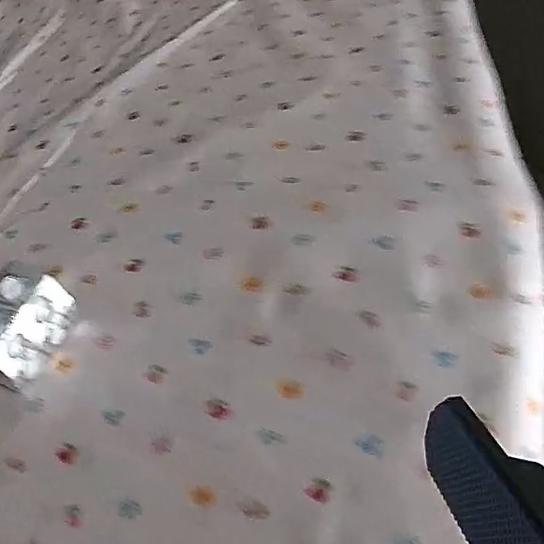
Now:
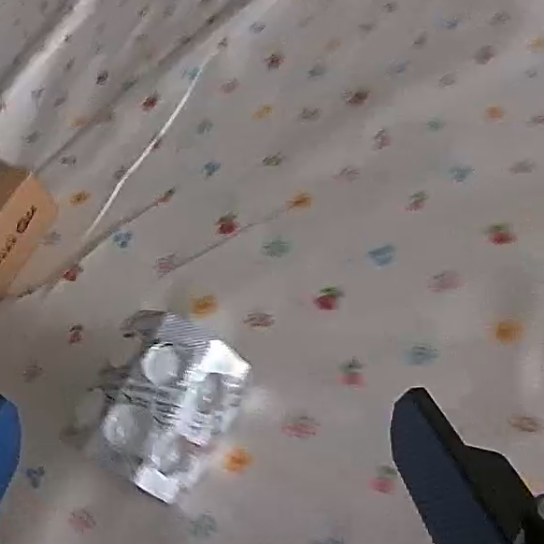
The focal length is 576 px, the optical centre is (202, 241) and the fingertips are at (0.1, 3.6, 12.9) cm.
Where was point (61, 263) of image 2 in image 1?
out of view
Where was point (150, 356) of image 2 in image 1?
[7, 283]
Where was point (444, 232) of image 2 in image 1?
[221, 223]
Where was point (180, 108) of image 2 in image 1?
[62, 149]
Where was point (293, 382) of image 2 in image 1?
[105, 316]
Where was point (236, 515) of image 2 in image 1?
[59, 397]
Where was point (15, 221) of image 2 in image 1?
out of view
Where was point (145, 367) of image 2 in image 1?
[2, 289]
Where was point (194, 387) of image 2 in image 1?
[32, 303]
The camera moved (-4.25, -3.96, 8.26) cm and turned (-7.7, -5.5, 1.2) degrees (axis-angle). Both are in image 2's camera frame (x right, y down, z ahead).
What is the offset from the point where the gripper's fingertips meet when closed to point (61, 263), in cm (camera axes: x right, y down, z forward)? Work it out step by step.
Match in image 1: out of view, so can't triangulate
Depth ≈ 20.8 cm
Right of the camera = (x - centre x) · depth / focal length = (61 - 202) · 20.8 / 576 = -5.1 cm
Down from the camera = (y - centre y) · depth / focal length = (263 - 241) · 20.8 / 576 = 0.8 cm
From the fingertips = (right, down, depth) - fingertips = (-5.1, 0.8, 20.8) - (0.1, 3.6, 12.9) = (-5.2, -2.8, 7.9) cm
Between the fingers? no
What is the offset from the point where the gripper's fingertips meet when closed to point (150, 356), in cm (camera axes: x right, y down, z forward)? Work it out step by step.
Match in image 1: (7, 283)
Lens distortion: small
With the camera's turn undone = (7, 283) rotated by (7.7, 5.5, -1.2) degrees = (67, 209)
Parallax in y = 209 - 356 = -147 px
Pixels from centre = 209 - 241 = -32 px
Depth = (focal length · move down - pixels from centre · move ahead) / parallax = (576 · (-3.96) - (-32) · 8.26) / (-147) = (-2280.96 - (-264.32)) / (-147) = -2016.64 / (-147) = 13.7 cm
Right of the camera = (x - centre x) · depth / focal length = (150 - 202) · 13.7 / 576 = -1.2 cm
Down from the camera = (y - centre y) · depth / focal length = (356 - 241) · 13.7 / 576 = 2.7 cm
From the fingertips = (right, down, depth) - fingertips = (-1.2, 2.7, 13.7) - (0.1, 3.6, 12.9) = (-1.3, -0.9, 0.8) cm
Between the fingers? maybe
